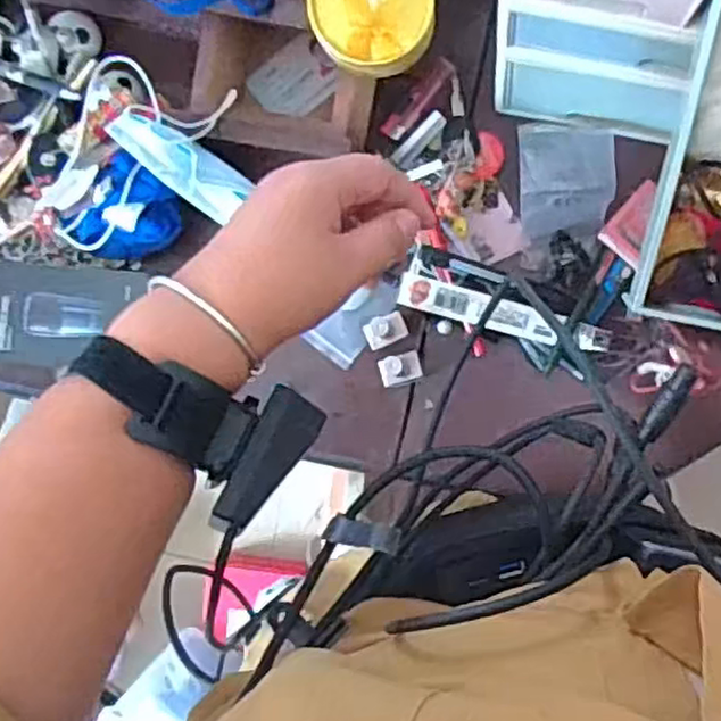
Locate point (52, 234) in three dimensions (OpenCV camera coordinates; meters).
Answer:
(-0.248, -0.101, 0.696)

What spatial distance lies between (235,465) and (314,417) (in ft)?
0.15

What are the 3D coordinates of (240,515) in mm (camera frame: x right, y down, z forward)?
(-53, 71, 370)

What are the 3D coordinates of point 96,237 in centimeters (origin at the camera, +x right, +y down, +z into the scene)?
(-20.9, -9.8, 67.8)

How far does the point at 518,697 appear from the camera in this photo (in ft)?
0.70

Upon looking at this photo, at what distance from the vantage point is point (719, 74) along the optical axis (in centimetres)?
41.3

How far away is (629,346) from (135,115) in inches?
15.91

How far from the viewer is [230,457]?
0.38 m

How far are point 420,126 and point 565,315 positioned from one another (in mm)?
195

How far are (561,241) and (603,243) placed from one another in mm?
34

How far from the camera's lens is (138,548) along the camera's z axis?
358mm

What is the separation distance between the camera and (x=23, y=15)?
0.69 m

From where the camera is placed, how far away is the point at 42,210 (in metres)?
0.69

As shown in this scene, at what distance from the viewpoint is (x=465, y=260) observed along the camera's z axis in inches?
24.93

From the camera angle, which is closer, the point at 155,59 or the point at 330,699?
the point at 330,699

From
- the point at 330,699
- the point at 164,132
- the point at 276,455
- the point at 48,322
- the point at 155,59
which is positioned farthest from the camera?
the point at 155,59

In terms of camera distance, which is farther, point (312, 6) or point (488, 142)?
point (488, 142)

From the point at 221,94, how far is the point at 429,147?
16.4cm

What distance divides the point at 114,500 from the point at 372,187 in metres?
0.19

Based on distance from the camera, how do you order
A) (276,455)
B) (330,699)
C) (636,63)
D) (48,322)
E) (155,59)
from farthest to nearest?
1. (155,59)
2. (48,322)
3. (636,63)
4. (276,455)
5. (330,699)

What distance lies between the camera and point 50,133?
27.29 inches

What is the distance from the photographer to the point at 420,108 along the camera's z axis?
664 mm
